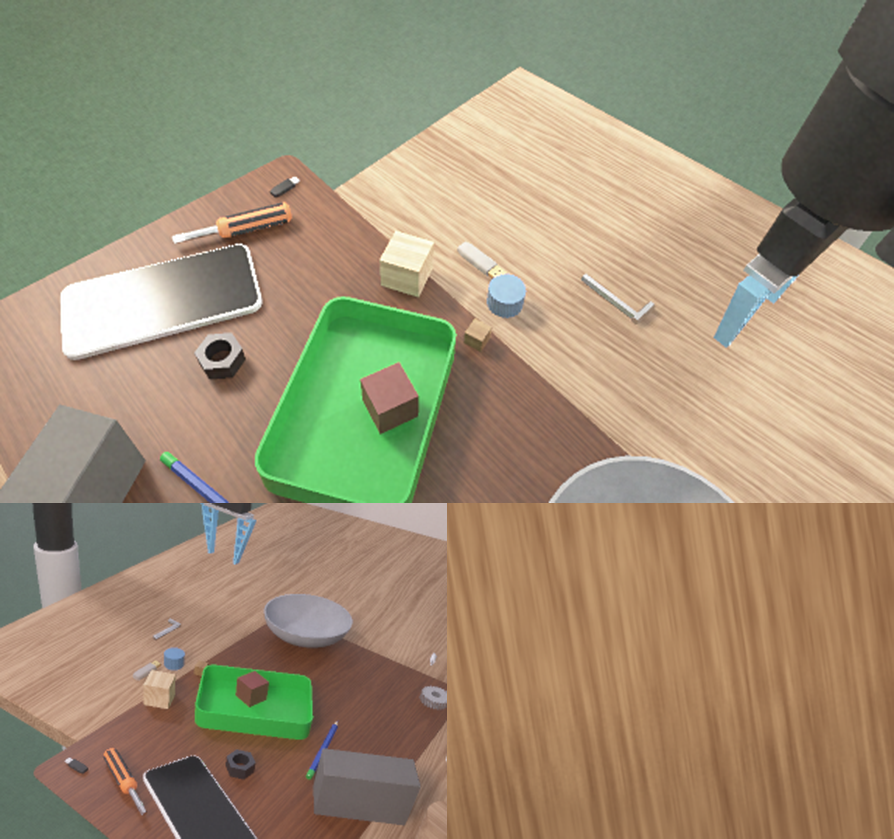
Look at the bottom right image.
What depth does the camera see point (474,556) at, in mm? 260 millimeters.
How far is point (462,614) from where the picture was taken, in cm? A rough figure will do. 26 centimeters.
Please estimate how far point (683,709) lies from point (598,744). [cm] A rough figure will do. 3 centimeters.
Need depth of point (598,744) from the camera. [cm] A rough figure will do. 26 centimeters.
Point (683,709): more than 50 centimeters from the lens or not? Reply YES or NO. NO.
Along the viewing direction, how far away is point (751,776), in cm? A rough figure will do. 25 centimeters.
